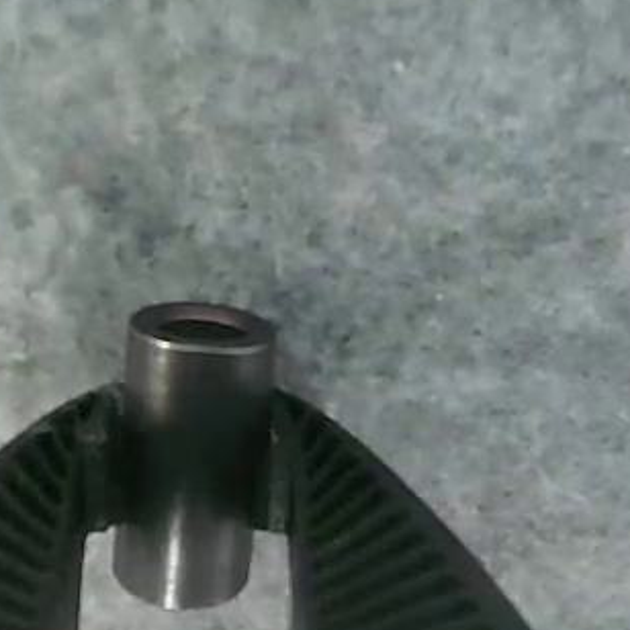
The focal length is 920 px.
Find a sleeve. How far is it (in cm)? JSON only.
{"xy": [189, 483], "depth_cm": 11.2}
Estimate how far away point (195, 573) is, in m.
0.115
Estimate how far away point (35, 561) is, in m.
0.095
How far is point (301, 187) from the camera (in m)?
0.119
